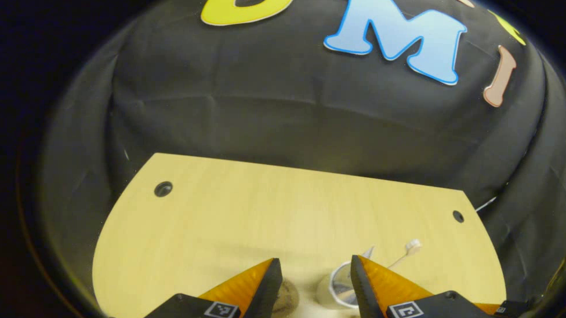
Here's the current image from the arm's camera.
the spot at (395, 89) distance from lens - 377 mm.
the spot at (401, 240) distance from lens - 305 mm.
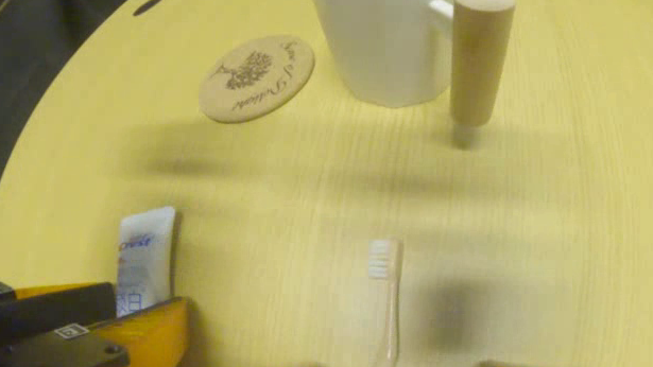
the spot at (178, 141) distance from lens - 255 mm.
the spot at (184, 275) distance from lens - 205 mm.
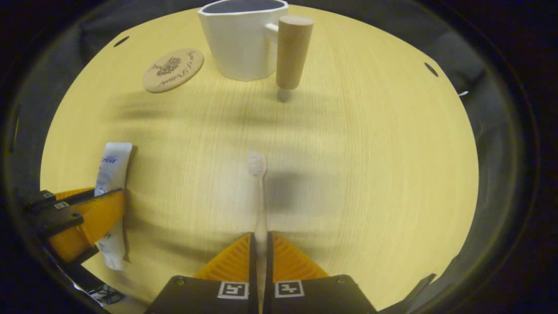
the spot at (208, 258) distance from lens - 135 mm.
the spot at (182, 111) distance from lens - 167 mm.
